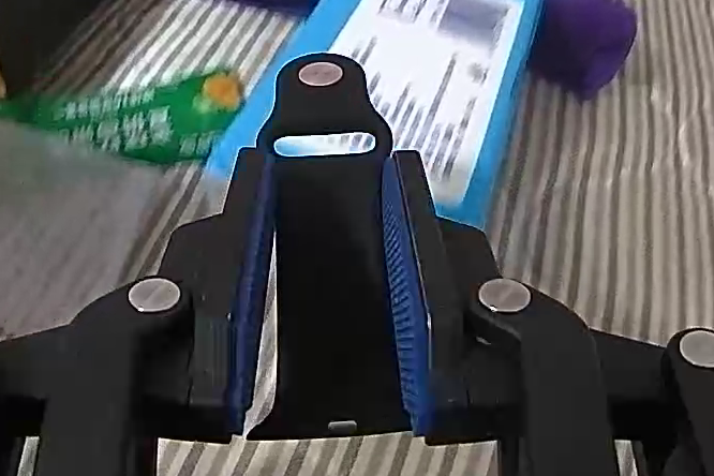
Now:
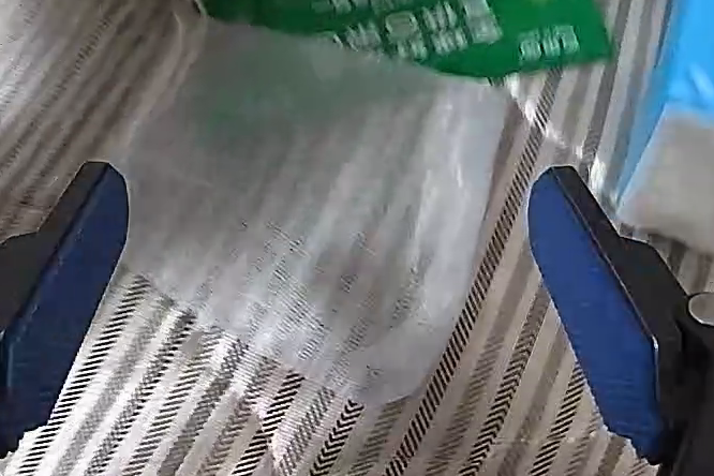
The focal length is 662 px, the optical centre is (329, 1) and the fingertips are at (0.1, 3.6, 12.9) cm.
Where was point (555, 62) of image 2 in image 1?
[204, 156]
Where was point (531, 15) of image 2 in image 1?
[195, 124]
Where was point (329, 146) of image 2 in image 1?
[49, 205]
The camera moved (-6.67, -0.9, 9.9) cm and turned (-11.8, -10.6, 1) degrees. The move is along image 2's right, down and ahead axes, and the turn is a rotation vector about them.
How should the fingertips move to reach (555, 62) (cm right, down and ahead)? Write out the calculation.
Same point in image 1: (204, 156)
Lens distortion: small
With the camera's turn undone = (204, 156) rotated by (11.8, 10.6, -1) degrees = (331, 16)
Parallax in x = 331 - 555 = -224 px
Pixels from centre = 331 - 329 = 2 px
Depth = (focal length * move right - pixels from centre * move ahead) / parallax = (662 * (-6.67) - 2 * 9.9) / (-224) = (-4415.54 - 19.8) / (-224) = -4435.34 / (-224) = 19.8 cm
Right of the camera ~ 7.1 cm
Down from the camera ~ 1.9 cm
From the fingertips = (right, down, depth) - fingertips = (7.1, 1.9, 19.8) - (0.1, 3.6, 12.9) = (7.0, -1.7, 6.9) cm
Would closing now pinch that exact spot? no
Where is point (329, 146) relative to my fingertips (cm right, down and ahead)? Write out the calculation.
Same point in image 1: (49, 205)
Lens distortion: too large to triangulate
Depth by eye ~ 18.1 cm
Right of the camera = (x - centre x) * depth / focal length = (329 - 329) * 18.1 / 662 = 0.0 cm
Down from the camera = (y - centre y) * depth / focal length = (146 - 1) * 18.1 / 662 = 4.0 cm
From the fingertips = (right, down, depth) - fingertips = (0.0, 4.0, 18.1) - (0.1, 3.6, 12.9) = (-0.1, 0.4, 5.2) cm
Would closing now pinch that exact spot? no
